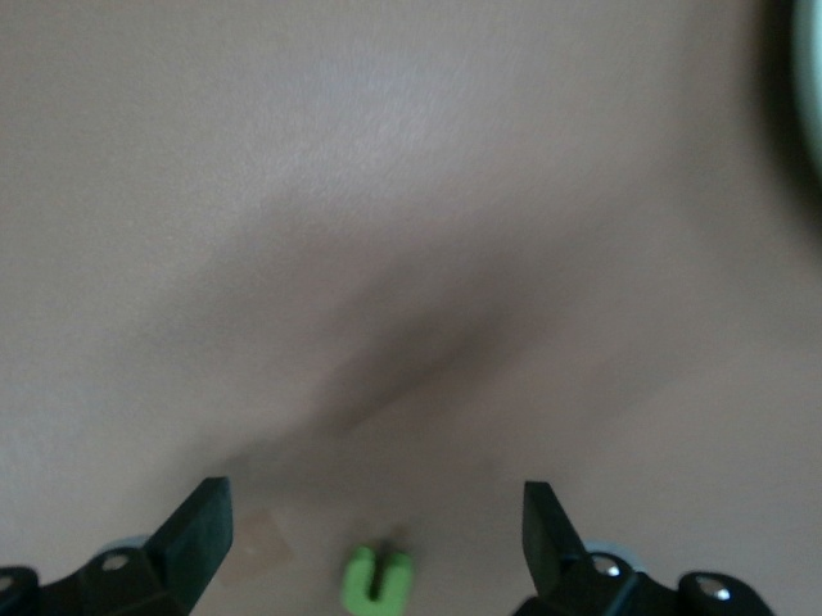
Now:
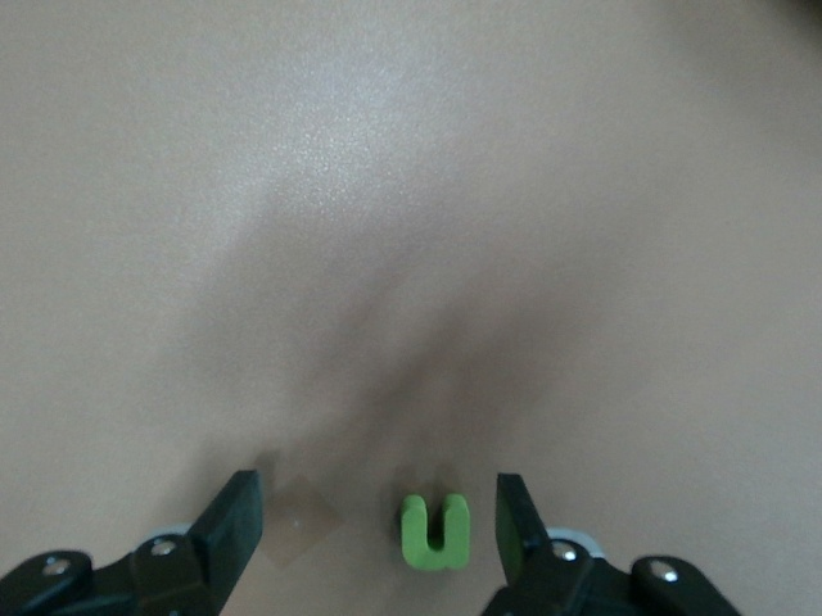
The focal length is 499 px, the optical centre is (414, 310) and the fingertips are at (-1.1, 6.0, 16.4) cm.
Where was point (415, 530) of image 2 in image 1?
[359, 581]
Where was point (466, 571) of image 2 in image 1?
out of view
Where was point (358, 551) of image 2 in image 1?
[302, 585]
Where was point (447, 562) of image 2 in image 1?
[383, 613]
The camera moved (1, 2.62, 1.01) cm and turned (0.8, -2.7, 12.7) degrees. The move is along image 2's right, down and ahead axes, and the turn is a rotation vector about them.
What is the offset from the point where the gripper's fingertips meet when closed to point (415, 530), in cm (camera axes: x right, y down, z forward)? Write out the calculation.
Same point in image 1: (359, 581)
Lens distortion: small
With the camera's turn undone = (359, 581) rotated by (-0.8, 2.7, -12.7) degrees = (444, 593)
Parallax in y = 593 - 530 = 63 px
Pixels from centre = 593 - 310 = 283 px
Depth = (focal length * move down - pixels from centre * move ahead) / parallax = (499 * 2.62 - 283 * 1.01) / 63 = (1307.38 - 285.83) / 63 = 1021.55 / 63 = 16.2 cm
Right of the camera = (x - centre x) * depth / focal length = (415 - 414) * 16.2 / 499 = 0.0 cm
Down from the camera = (y - centre y) * depth / focal length = (530 - 310) * 16.2 / 499 = 7.1 cm
Offset = (right, down, depth) - fingertips = (0.0, 7.1, 16.2) - (-1.1, 6.0, 16.4) = (1.1, 1.1, -0.2) cm
Would closing now pinch that exact spot? maybe
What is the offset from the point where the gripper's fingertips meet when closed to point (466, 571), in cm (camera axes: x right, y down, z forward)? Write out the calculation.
Same point in image 1: out of view, so can't triangulate
Depth ≈ 17.6 cm
Right of the camera = (x - centre x) * depth / focal length = (466 - 414) * 17.6 / 499 = 1.8 cm
Down from the camera = (y - centre y) * depth / focal length = (571 - 310) * 17.6 / 499 = 9.2 cm
Offset = (right, down, depth) - fingertips = (1.8, 9.2, 17.6) - (-1.1, 6.0, 16.4) = (2.9, 3.2, 1.2) cm
Would closing now pinch that exact spot? no
